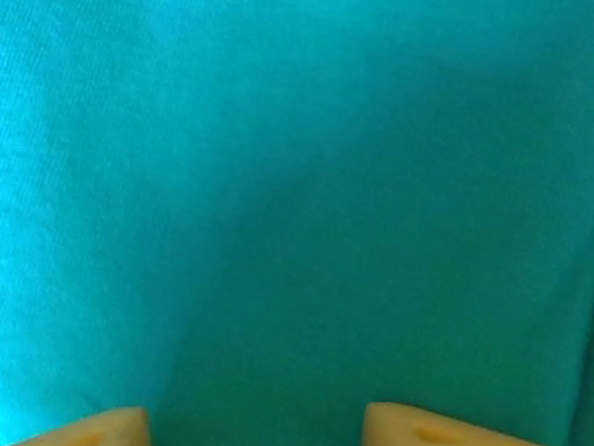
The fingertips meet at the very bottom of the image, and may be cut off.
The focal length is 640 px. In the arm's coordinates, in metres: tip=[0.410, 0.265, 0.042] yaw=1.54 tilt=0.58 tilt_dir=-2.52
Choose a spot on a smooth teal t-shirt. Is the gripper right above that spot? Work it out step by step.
Smooth teal t-shirt: pixel (215, 96)
Going straight down, the gripper lands at: (285, 409)
Error right in the picture ≈ -0.012 m
Error up in the picture ≈ 0.053 m
Picture right, in the arm's axes = (cos(yaw), sin(yaw)) = (cos(1.54), sin(1.54)) = (0.031, 1.000)
Picture up, in the arm's axes = (-sin(yaw), cos(yaw)) = (-1.000, 0.031)
Move = error right * picture right + error up * picture up = -0.012 * (0.031, 1.000) + 0.053 * (-1.000, 0.031) = (-0.053, -0.010) m
Target = tip + move = (0.410, 0.265) + (-0.053, -0.010) = (0.357, 0.255) m
Distance to move = sqrt((-0.053)^2 + (-0.010)^2) = 0.054 m
Lined up (within 0.02 m)? 0.054 >= 0.02, so no
